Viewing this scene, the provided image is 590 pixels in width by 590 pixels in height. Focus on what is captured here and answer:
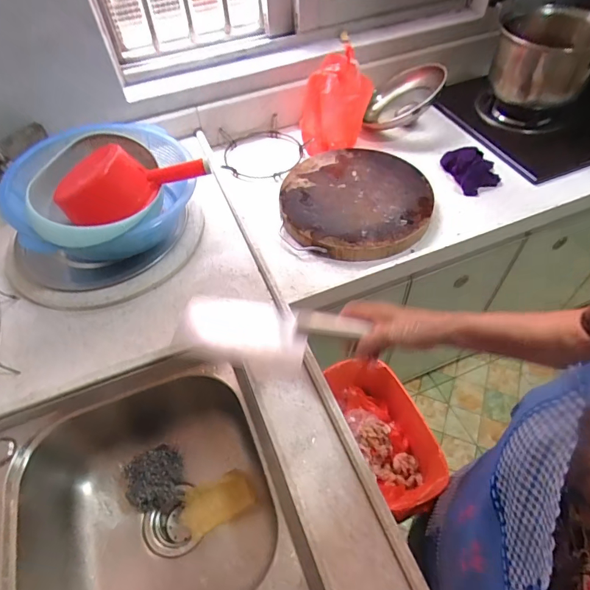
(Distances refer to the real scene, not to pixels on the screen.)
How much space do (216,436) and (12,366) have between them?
35.2cm

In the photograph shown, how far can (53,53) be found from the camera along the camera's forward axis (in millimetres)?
811

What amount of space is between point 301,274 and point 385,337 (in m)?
0.313

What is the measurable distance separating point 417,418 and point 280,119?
0.786 metres

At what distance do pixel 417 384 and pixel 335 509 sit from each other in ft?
3.286

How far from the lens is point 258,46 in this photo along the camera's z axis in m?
0.957

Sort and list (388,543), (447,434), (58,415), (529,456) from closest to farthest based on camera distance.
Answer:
(529,456) < (388,543) < (58,415) < (447,434)

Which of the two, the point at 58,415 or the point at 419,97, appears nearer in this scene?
the point at 58,415

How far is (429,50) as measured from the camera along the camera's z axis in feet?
3.463

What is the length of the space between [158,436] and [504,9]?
46.79 inches

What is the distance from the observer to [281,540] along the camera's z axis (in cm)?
51.7

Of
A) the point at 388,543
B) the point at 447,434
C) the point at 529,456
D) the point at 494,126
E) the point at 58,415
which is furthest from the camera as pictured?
the point at 447,434

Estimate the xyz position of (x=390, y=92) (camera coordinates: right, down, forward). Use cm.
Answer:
(25.2, -53.5, 107.3)

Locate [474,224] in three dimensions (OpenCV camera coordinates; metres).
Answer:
(0.366, -0.143, 0.827)

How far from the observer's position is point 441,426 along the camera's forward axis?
1349 mm

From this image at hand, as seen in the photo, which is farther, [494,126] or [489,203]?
[494,126]

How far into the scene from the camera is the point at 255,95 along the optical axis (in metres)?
0.973

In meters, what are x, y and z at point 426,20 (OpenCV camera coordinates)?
(0.323, -0.671, 0.994)

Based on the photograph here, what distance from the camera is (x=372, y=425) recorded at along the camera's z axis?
74.2 cm

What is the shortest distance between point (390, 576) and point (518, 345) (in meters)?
0.294

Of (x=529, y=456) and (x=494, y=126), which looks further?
(x=494, y=126)

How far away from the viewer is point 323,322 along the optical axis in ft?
1.699

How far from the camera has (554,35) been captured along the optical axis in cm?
88.6
